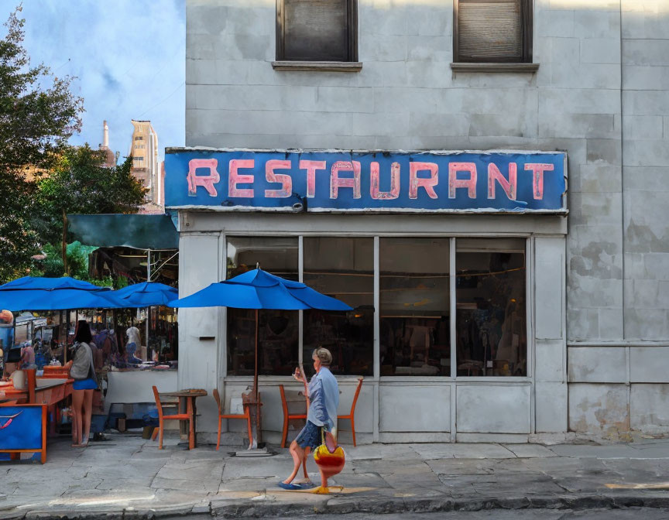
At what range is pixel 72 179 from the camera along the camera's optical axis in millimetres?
39188

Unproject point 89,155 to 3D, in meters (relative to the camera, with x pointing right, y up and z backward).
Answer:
(-13.08, 5.56, -41.34)

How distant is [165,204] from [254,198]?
4.24 feet

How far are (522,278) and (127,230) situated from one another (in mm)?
6966

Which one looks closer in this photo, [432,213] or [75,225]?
[432,213]

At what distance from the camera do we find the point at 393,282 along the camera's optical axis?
11711mm

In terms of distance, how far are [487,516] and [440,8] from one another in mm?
7610

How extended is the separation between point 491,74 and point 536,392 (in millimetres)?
4860

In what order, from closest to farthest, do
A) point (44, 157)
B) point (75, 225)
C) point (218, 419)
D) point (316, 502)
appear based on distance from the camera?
1. point (316, 502)
2. point (218, 419)
3. point (75, 225)
4. point (44, 157)

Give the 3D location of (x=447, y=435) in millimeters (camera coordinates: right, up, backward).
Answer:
(1671, -2601, -11484)

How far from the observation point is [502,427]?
1152 centimetres

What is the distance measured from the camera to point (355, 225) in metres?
11.6

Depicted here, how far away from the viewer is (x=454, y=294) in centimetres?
1171

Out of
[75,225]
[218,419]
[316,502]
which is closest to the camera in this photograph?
[316,502]

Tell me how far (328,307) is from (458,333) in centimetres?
244

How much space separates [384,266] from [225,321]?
2.53m

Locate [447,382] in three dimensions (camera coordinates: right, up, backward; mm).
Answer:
(1695, -1834, -11570)

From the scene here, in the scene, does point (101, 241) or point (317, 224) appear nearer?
point (317, 224)

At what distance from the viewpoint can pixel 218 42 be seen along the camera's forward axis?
11.6 metres

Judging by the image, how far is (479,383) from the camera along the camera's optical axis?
11.6 meters

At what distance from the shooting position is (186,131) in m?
11.5

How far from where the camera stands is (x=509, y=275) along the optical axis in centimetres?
1181

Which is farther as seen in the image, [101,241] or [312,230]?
[101,241]
